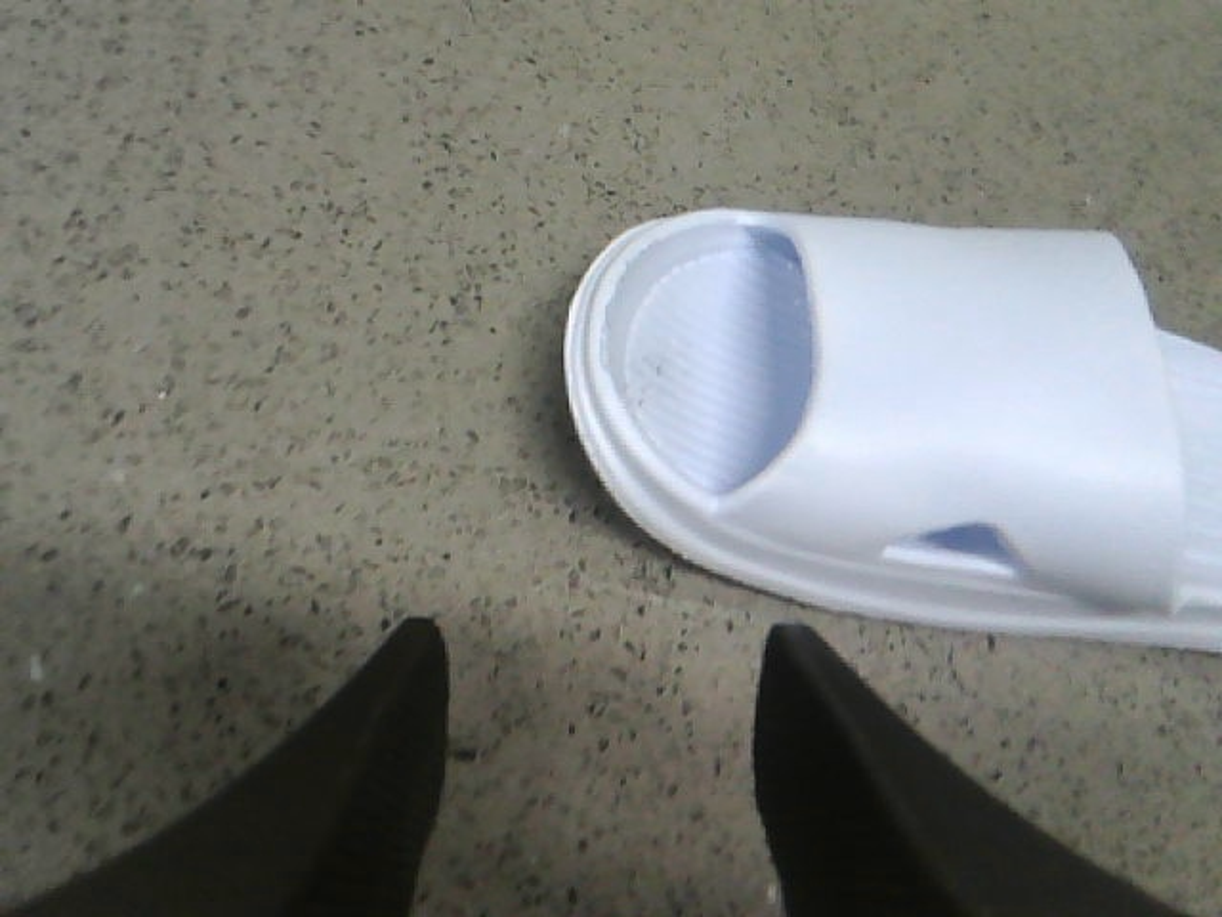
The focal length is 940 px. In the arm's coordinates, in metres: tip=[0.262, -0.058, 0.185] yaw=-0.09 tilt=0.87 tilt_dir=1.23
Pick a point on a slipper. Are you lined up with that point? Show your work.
Slipper: at (902, 421)
Spot straight below the gripper: (484, 765)
Error right in the picture ~ 0.071 m
Error up in the picture ~ 0.065 m
Picture right, in the arm's axes = (cos(yaw), sin(yaw)) = (cos(-0.09), sin(-0.09)) = (0.996, -0.090)
Picture up, in the arm's axes = (-sin(yaw), cos(yaw)) = (0.090, 0.996)
Move = error right * picture right + error up * picture up = 0.071 * (0.996, -0.090) + 0.065 * (0.090, 0.996) = (0.077, 0.058) m
Target = tip + move = (0.262, -0.058) + (0.077, 0.058) = (0.339, 0.000) m
Length of the move = sqrt(0.077**2 + 0.058**2) = 0.096 m
Lined up (within 0.02 m)? 0.096 >= 0.02, so no
